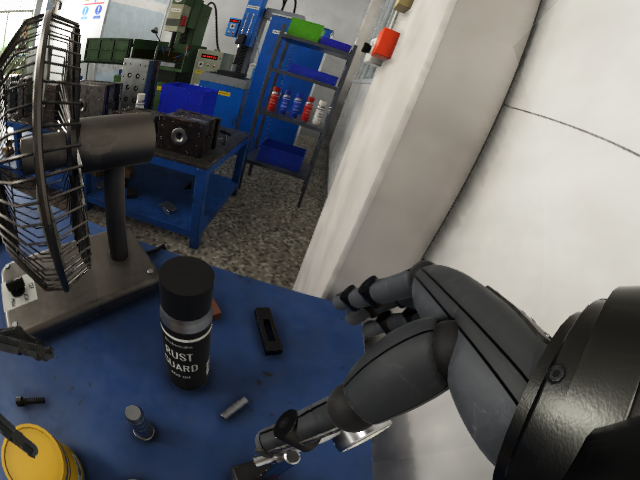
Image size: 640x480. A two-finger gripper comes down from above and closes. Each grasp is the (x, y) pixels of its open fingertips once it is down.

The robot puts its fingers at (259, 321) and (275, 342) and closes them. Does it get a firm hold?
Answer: No

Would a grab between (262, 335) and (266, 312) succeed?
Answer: No

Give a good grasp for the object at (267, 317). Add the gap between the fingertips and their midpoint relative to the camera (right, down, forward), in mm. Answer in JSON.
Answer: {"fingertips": [[253, 332], [280, 330]], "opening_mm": 54, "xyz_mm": [-98, 170, 506]}

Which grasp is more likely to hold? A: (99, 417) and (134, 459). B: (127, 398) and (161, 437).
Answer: B

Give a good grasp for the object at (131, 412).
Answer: [[124, 429], [153, 414]]

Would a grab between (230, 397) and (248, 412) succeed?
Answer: Yes

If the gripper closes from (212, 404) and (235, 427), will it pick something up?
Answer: Yes

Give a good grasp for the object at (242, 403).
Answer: [[225, 400], [242, 417]]

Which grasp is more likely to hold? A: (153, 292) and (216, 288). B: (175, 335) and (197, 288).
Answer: A

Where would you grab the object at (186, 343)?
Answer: [[150, 294], [222, 297]]

